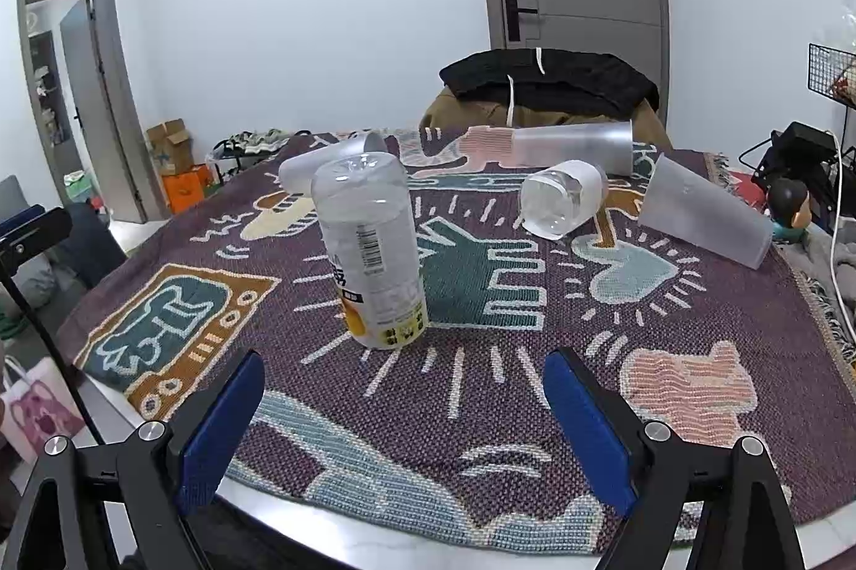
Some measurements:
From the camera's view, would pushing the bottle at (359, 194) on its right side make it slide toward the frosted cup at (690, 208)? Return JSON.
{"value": "no"}
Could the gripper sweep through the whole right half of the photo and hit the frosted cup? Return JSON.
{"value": "yes"}
